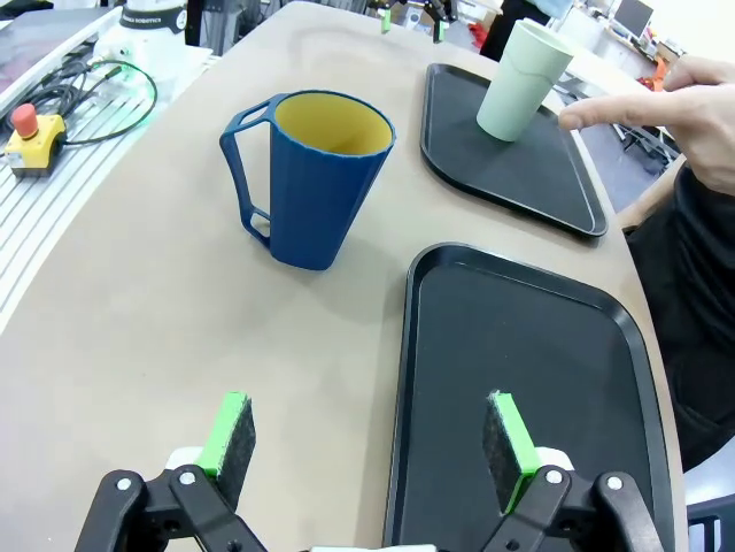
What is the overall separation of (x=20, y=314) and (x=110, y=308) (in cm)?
7.7

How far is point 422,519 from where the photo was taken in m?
0.228

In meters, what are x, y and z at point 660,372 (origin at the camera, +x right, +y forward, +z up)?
(0.321, 0.371, -0.094)

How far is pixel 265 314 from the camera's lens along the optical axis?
286 millimetres

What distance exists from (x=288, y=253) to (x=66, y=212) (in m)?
0.371

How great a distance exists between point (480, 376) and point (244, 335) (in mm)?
174

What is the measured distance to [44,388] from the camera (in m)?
0.204

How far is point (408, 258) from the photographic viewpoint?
1.168ft

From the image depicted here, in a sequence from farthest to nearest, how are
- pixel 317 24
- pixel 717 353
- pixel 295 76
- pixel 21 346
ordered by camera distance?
pixel 317 24 > pixel 295 76 > pixel 717 353 > pixel 21 346

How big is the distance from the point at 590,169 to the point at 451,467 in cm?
53.7

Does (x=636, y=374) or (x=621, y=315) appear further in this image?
(x=621, y=315)

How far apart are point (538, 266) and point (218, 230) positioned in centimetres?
30.6

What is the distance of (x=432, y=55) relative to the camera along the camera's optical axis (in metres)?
0.674

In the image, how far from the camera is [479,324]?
1.084ft

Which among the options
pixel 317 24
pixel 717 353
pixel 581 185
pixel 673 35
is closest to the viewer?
pixel 717 353

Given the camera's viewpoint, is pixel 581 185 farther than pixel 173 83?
No

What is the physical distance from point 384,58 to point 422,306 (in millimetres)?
477

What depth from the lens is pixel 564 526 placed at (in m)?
0.086

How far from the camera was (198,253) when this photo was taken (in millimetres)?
299

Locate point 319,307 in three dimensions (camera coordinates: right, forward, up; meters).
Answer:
(-0.036, 0.302, -0.016)

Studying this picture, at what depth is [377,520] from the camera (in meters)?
0.224

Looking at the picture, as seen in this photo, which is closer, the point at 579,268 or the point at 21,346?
the point at 21,346

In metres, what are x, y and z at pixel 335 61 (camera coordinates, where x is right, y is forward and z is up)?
(-0.048, 0.552, 0.331)
